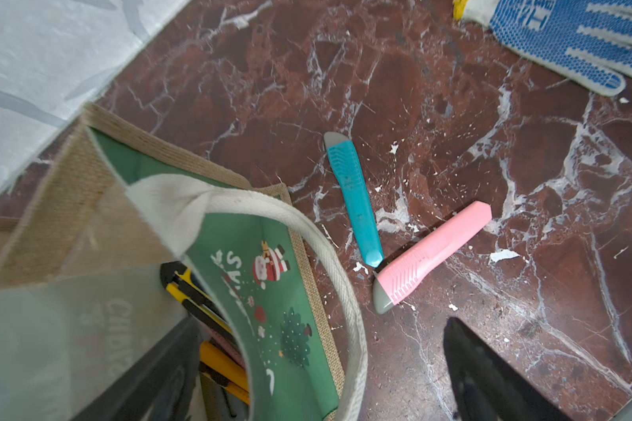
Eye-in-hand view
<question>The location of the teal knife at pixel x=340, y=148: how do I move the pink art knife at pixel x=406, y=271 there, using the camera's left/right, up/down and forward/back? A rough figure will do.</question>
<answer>Left: 68mm, up: 128mm, forward: 38mm</answer>
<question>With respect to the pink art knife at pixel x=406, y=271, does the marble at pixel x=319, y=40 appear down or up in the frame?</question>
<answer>Up</answer>
